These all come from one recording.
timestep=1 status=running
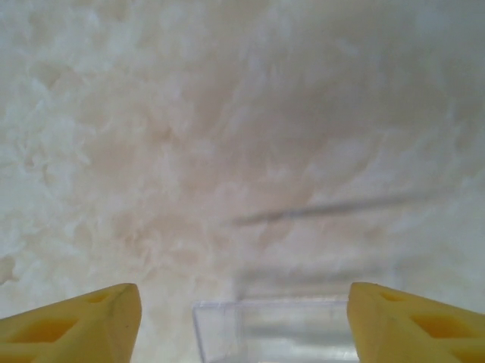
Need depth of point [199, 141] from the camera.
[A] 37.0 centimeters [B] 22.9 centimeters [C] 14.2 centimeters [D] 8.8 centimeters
[B] 22.9 centimeters
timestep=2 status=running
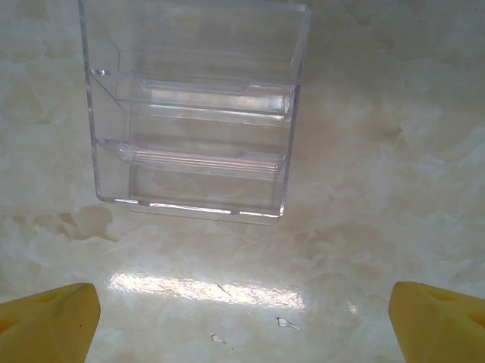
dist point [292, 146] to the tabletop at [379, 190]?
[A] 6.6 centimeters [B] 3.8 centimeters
[A] 6.6 centimeters
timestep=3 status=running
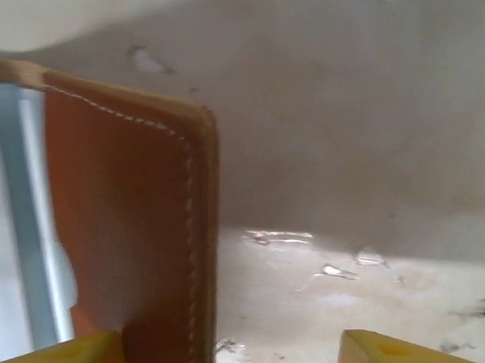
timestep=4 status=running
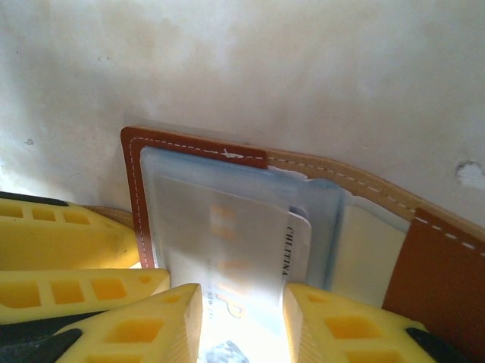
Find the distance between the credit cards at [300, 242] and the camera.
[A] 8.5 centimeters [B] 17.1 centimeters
[A] 8.5 centimeters
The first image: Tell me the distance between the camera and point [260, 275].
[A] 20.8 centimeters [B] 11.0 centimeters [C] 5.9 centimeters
[A] 20.8 centimeters
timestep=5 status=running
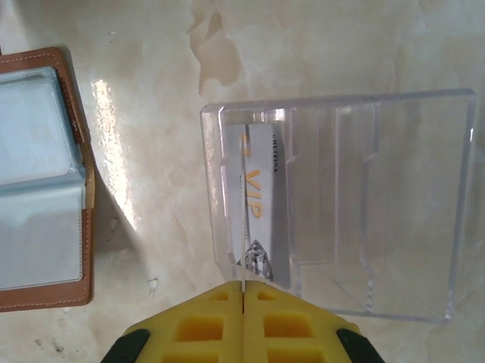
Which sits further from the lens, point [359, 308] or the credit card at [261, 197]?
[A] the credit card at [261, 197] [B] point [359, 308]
[B] point [359, 308]
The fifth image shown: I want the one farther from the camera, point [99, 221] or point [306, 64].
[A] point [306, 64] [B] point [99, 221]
[B] point [99, 221]
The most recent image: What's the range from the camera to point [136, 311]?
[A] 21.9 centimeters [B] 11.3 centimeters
[A] 21.9 centimeters
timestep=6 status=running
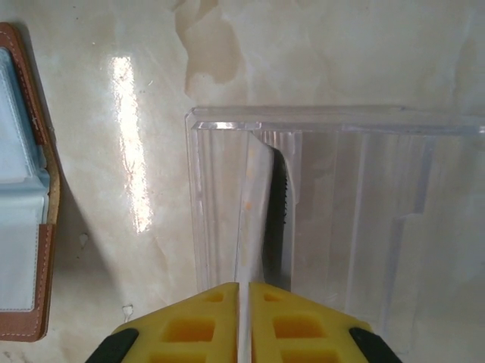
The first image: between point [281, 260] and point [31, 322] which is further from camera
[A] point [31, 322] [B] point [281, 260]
[B] point [281, 260]
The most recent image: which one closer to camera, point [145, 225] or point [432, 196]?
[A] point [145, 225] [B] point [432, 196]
[B] point [432, 196]
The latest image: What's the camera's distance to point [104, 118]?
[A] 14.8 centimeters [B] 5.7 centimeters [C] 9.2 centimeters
[A] 14.8 centimeters
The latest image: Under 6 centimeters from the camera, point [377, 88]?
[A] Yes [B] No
[B] No
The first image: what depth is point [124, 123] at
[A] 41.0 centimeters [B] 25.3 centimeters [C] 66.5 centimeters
[B] 25.3 centimeters
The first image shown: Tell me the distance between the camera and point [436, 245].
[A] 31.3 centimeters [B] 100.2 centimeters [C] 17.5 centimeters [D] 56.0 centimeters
[C] 17.5 centimeters
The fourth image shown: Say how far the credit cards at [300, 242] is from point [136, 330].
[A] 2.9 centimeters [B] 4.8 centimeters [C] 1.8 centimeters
[B] 4.8 centimeters
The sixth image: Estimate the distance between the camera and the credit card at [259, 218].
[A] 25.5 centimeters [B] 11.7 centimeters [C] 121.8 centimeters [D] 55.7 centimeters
[B] 11.7 centimeters
